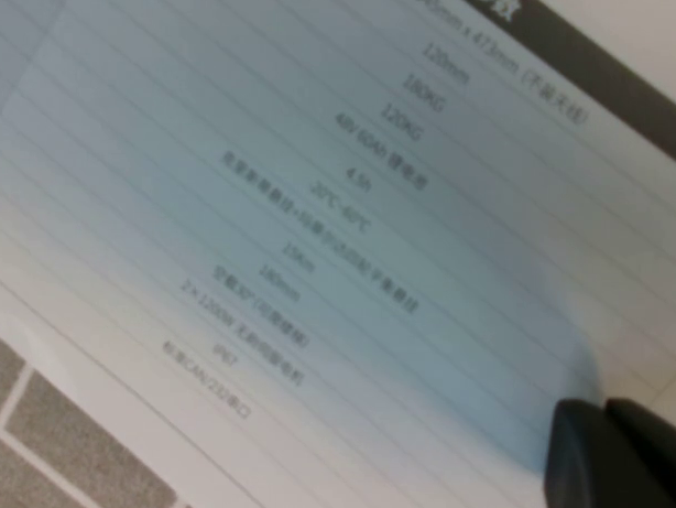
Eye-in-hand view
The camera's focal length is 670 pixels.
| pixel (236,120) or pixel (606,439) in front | Pixel (606,439) |
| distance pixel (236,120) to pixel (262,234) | 2.4 cm |
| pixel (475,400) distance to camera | 13.2 cm |
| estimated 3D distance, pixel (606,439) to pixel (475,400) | 3.5 cm |
